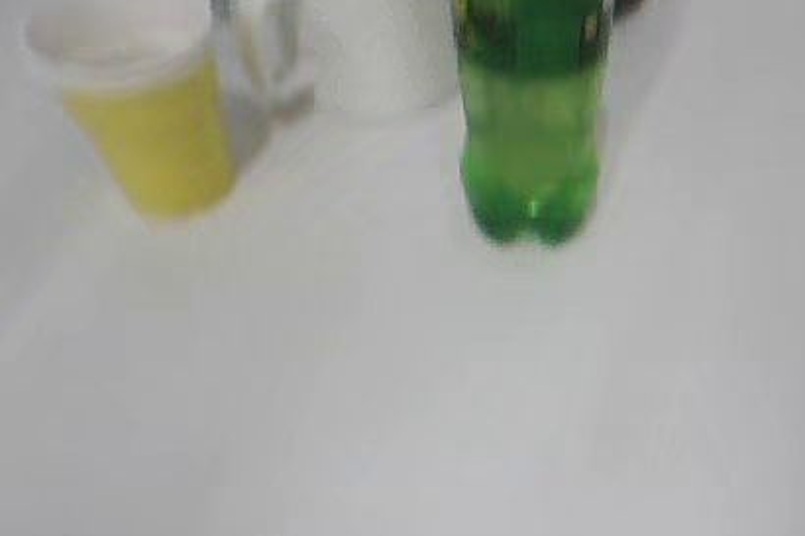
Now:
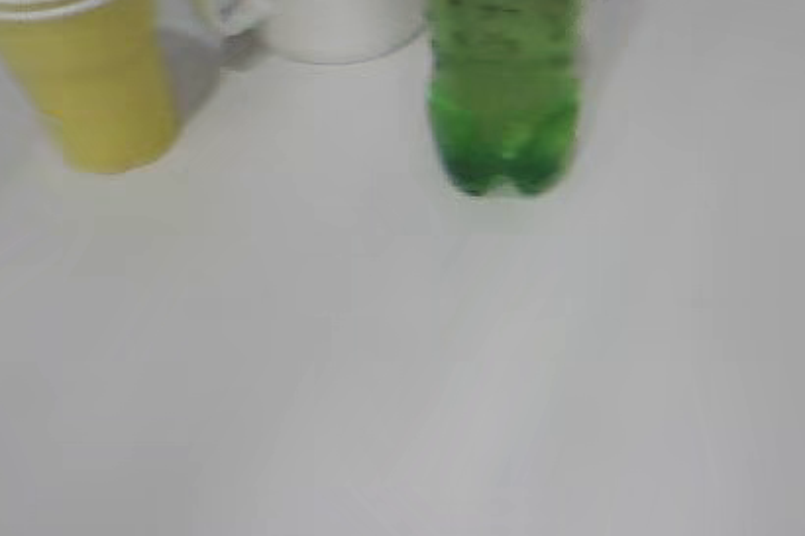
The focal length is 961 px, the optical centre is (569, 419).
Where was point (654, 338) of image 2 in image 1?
[662, 379]
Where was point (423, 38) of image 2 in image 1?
[457, 98]
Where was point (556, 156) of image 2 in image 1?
[579, 208]
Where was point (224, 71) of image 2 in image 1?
[275, 129]
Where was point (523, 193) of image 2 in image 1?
[548, 244]
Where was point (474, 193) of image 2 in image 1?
[501, 246]
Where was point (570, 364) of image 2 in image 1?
[583, 402]
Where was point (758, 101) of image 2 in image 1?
[766, 158]
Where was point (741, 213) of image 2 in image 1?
[746, 263]
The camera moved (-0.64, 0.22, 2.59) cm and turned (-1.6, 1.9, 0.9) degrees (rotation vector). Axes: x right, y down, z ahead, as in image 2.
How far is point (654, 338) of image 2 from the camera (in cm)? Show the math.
In image 1: (662, 379)
Lens distortion: small
Without the rotation = (662, 379) rotated by (1.6, -1.9, -0.9) degrees = (629, 351)
Disparity in x = 629 - 654 = -25 px
Pixels from centre = 629 - 569 = 60 px
Depth = (focal length * move right - pixels from centre * move ahead) / disparity = (961 * (-0.64) - 60 * 2.59) / (-25) = (-615.04 - 155.4) / (-25) = -770.44 / (-25) = 30.8 cm
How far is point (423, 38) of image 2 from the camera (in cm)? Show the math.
In image 1: (457, 98)
Lens distortion: small
Without the rotation = (457, 98) rotated by (1.6, -1.9, -0.9) degrees = (418, 68)
Disparity in y = 68 - 38 = 30 px
Pixels from centre = 68 - 419 = -351 px
Depth = (focal length * move down - pixels from centre * move ahead) / disparity = (961 * 0.22 - (-351) * 2.59) / 30 = (211.42 - (-909.09)) / 30 = 1120.51 / 30 = 37.4 cm
